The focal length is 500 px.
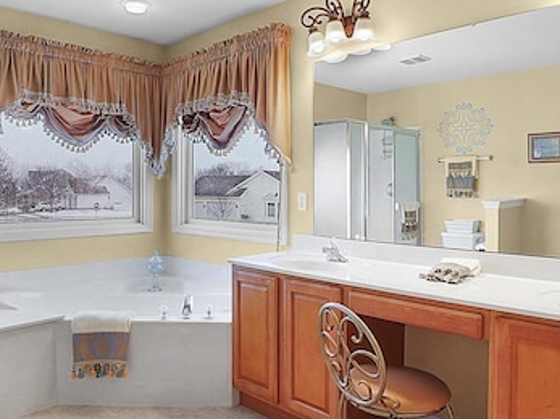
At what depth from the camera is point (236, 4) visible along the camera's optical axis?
129 inches

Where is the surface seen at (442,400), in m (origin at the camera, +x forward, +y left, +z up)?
(1.99, -0.63, -0.74)

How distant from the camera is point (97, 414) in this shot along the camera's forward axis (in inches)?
111

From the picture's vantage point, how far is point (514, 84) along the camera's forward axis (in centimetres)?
230

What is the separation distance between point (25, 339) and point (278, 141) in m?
1.88

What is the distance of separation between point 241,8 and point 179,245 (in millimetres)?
1995

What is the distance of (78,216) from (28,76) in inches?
44.6

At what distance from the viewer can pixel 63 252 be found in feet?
12.6

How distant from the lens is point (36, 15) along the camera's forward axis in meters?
3.49

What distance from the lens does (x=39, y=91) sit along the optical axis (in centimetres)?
347

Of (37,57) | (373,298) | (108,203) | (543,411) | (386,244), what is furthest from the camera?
(108,203)

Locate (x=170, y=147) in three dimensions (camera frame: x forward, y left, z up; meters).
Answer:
(4.12, 0.91, 0.52)

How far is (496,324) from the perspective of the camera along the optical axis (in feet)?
6.00

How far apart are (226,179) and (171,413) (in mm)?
1784

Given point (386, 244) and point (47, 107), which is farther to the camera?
point (47, 107)

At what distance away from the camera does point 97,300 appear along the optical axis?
3.62 m

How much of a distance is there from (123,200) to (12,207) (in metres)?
0.89

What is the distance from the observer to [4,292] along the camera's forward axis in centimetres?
345

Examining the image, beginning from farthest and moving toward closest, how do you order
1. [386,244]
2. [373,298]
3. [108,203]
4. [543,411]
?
[108,203]
[386,244]
[373,298]
[543,411]

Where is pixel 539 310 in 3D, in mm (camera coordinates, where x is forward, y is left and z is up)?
(1739, -883, -341)

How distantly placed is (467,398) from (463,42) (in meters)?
1.76

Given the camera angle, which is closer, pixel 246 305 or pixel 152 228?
pixel 246 305

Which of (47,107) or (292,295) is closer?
(292,295)
